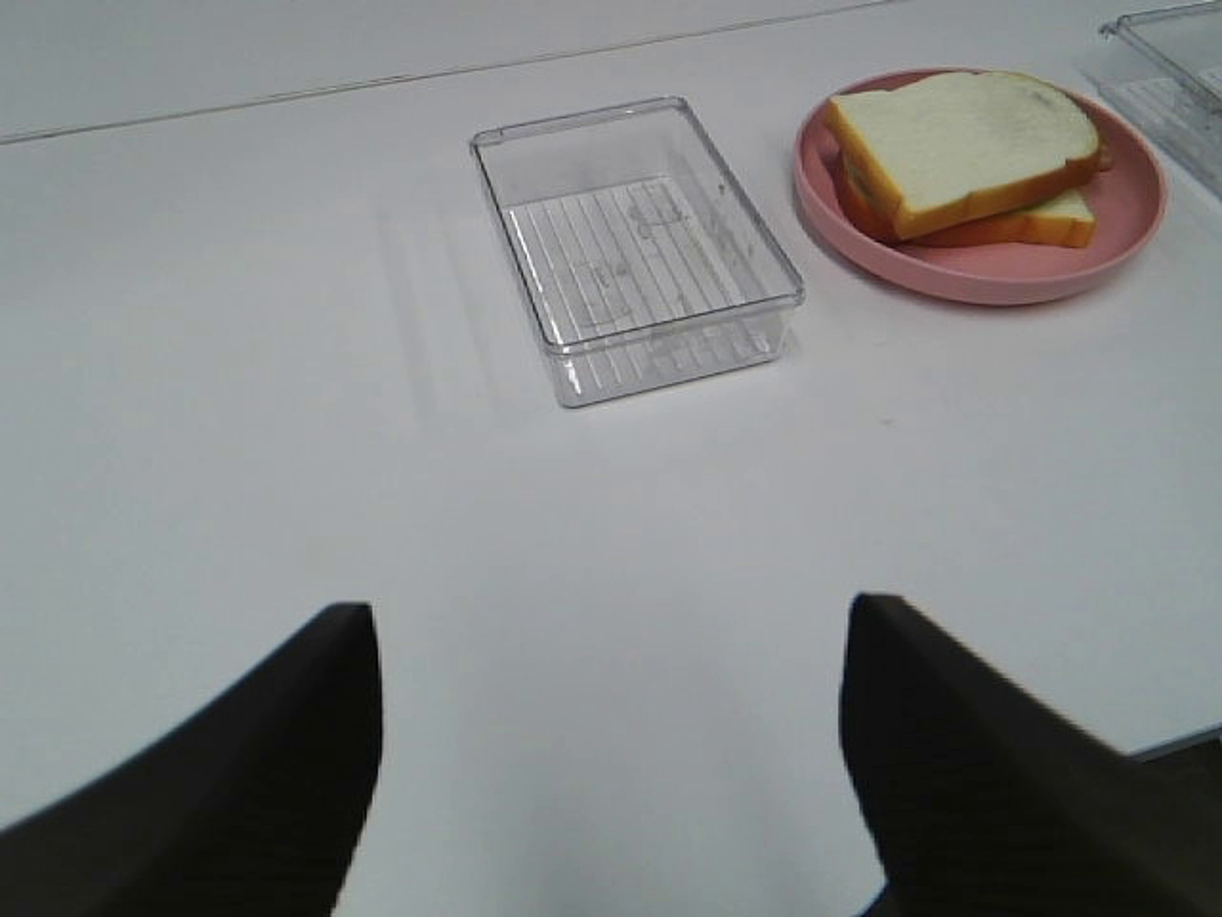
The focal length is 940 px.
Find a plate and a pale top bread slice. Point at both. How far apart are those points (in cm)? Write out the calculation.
Plate: at (1127, 195), depth ≈ 55.7 cm
Pale top bread slice: at (948, 148), depth ≈ 53.4 cm
Gap in the image plane ≈ 11.5 cm
Depth gap = 55.7 − 53.4 = 2.3 cm
Distance = √(gap in the image plane² + depth gap²) = √(11.5² + 2.3²) = 11.7 cm
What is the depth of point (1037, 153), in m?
0.527
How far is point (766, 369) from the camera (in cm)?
49.4
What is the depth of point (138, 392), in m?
0.489
